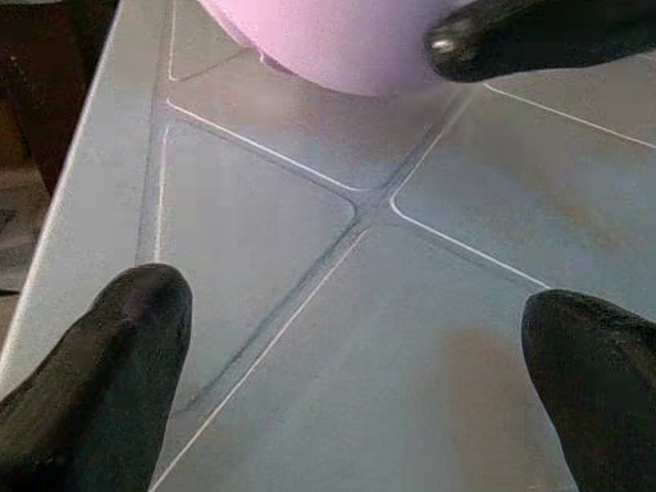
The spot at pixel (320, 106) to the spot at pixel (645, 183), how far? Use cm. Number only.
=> 11.7
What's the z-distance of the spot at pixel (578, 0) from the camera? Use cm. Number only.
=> 11.9
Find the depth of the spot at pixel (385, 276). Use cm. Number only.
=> 13.3
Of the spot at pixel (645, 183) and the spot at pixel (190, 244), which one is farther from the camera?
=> spot at pixel (645, 183)
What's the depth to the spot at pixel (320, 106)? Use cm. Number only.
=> 20.3
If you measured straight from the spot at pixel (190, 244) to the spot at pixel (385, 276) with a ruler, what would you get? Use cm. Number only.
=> 5.2
